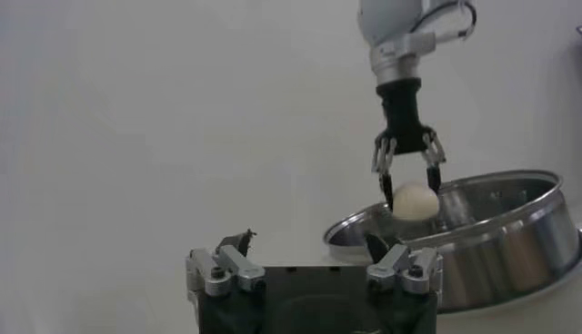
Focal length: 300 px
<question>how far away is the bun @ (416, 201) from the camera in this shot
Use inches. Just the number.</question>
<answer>16.8</answer>
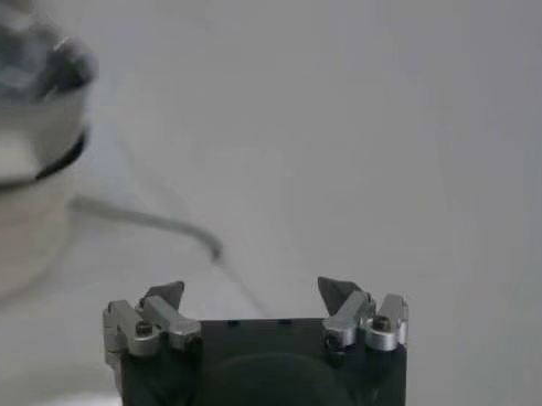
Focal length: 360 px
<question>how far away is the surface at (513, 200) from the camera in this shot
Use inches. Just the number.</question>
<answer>15.0</answer>
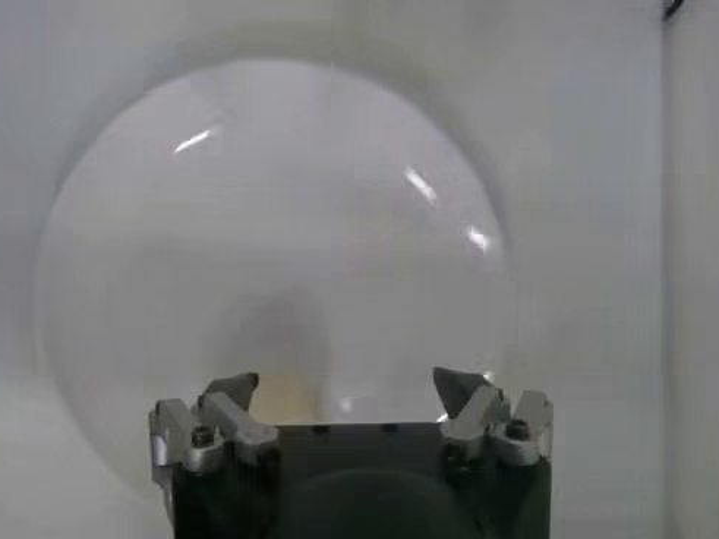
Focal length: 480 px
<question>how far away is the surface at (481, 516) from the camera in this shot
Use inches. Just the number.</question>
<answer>4.8</answer>
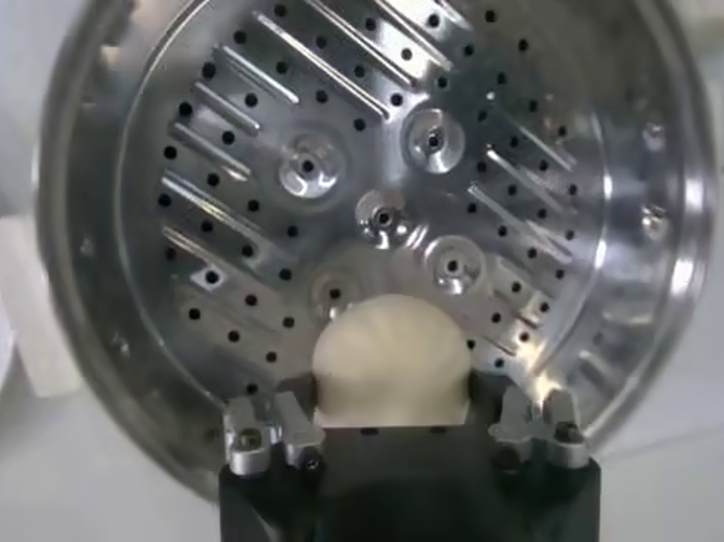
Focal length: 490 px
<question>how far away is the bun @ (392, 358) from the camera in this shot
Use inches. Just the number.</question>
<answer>9.0</answer>
